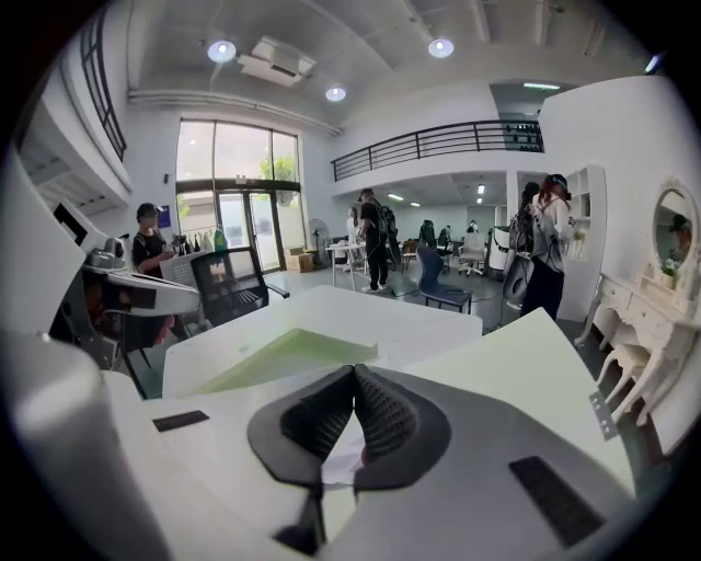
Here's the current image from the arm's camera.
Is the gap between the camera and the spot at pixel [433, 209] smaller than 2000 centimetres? Yes.
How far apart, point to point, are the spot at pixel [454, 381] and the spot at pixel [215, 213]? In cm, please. 552.8 centimetres.
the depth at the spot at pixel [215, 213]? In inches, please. 136.6 inches.
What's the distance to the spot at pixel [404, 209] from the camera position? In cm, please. 684.6 centimetres.
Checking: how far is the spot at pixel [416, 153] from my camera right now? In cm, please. 398.3 centimetres.
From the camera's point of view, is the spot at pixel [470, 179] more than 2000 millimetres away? Yes.
